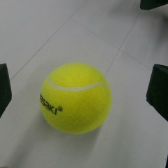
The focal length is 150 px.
Can the hand, opened 0.1 meters, get around the ball located at (75, 97)? Answer yes or no.
Yes
Estimate depth: the ball located at (75, 97). Answer in a sentence.
It's 0.116 meters away.
